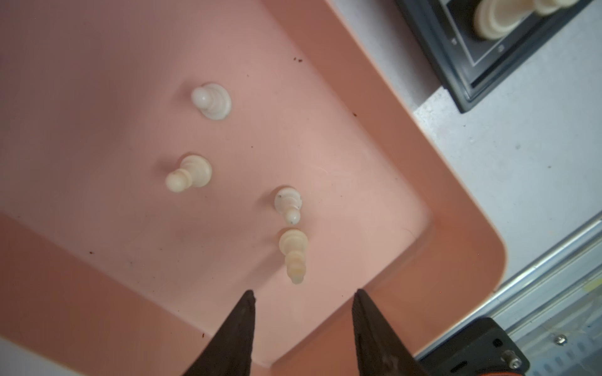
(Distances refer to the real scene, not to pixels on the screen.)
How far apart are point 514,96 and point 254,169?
15.4 centimetres

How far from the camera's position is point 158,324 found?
5.38 inches

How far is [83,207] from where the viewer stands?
4.64 inches

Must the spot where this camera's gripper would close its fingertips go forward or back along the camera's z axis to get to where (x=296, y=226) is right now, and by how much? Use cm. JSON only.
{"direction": "forward", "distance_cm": 3.7}

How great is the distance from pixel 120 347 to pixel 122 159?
0.098m

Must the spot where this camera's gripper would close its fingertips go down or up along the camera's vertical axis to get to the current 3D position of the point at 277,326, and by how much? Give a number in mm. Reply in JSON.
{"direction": "down", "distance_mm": 46}

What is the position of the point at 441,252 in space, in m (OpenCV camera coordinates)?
(0.087, 0.038, 0.132)

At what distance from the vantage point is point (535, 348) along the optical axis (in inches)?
7.19

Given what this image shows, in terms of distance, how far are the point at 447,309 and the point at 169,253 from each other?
165mm

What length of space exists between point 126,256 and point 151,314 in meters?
0.040

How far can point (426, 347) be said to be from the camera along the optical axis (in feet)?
0.378

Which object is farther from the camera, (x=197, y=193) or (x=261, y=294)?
(x=261, y=294)

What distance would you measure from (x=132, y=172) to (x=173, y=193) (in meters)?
0.023

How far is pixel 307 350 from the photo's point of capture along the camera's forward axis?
6.20 inches

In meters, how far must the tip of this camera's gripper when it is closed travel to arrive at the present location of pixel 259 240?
0.050

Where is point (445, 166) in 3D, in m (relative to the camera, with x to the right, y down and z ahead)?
(0.058, -0.008, 0.086)

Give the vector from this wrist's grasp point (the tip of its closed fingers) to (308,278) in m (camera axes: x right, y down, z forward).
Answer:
(0.005, 0.008, 0.050)

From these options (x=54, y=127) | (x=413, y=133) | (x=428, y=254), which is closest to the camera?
(x=413, y=133)

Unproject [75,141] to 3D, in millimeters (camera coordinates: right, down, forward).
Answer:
(-115, -22, 107)

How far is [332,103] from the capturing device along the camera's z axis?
0.111 metres

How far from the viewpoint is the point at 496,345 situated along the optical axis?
174 mm

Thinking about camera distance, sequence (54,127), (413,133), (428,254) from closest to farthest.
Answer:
(413,133) → (54,127) → (428,254)

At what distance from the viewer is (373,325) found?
72mm

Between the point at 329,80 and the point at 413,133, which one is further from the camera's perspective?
the point at 329,80

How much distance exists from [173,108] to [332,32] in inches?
3.25

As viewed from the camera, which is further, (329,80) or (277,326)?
(277,326)

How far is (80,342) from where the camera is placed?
108 mm
